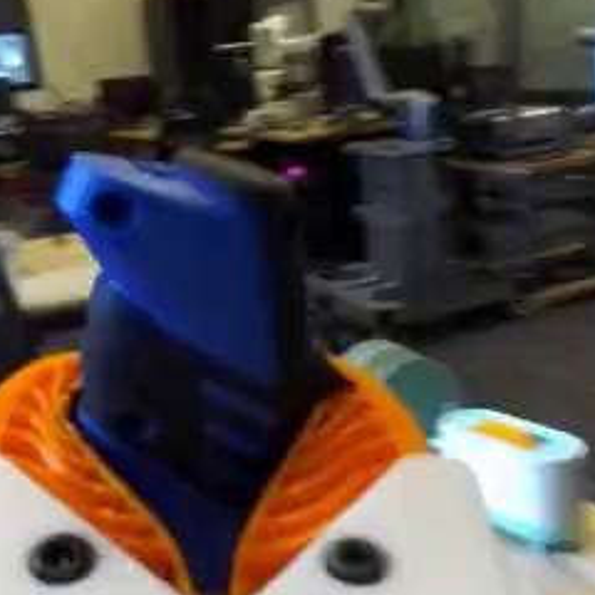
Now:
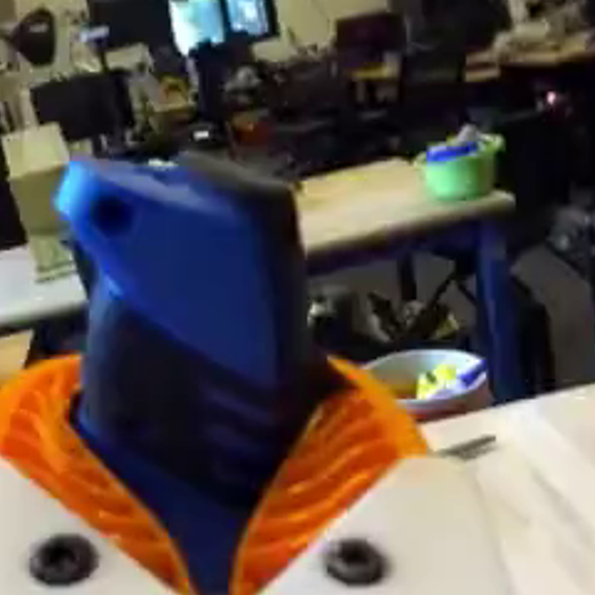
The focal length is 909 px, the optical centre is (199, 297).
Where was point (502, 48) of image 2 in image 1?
[251, 123]
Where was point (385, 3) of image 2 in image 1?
[145, 69]
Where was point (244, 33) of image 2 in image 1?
[6, 81]
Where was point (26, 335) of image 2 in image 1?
out of view
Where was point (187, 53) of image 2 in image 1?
out of view
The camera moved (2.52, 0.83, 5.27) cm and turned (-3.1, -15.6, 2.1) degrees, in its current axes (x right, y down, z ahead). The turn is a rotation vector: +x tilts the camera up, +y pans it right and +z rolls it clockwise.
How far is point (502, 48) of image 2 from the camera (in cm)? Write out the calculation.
Same point in image 1: (251, 123)
Lens distortion: small
Without the rotation = (251, 123) rotated by (3.1, 15.6, -2.1) degrees = (504, 53)
Parallax in y = 53 - 48 = 5 px, too small to triangulate
Estimated depth ≈ 415.2 cm
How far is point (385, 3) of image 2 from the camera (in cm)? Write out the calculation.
Same point in image 1: (145, 69)
Lens distortion: small
Without the rotation = (145, 69) rotated by (3.1, 15.6, -2.1) degrees = (387, 8)
Parallax in y = 8 - 3 = 5 px, too small to triangulate
Estimated depth ≈ 552.0 cm
